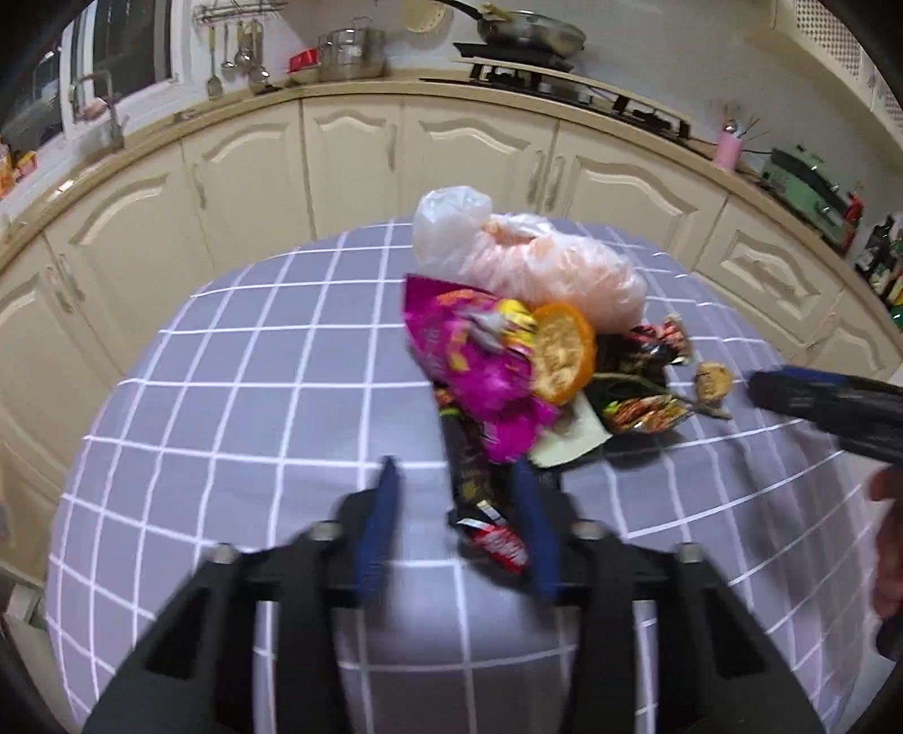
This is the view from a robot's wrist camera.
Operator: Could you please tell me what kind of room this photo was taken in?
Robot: It was taken in a kitchen with cream-coloured cabinets along the walls.
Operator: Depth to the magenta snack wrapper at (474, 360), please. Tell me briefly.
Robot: It's about 5.0in away.
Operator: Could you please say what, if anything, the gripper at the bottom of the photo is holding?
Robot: Nothing; its jaws are open
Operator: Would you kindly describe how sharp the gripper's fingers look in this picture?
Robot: The gripper's fingers in the foreground look blurry and out of focus.
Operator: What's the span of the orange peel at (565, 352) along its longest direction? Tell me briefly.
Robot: Maybe 1.5in.
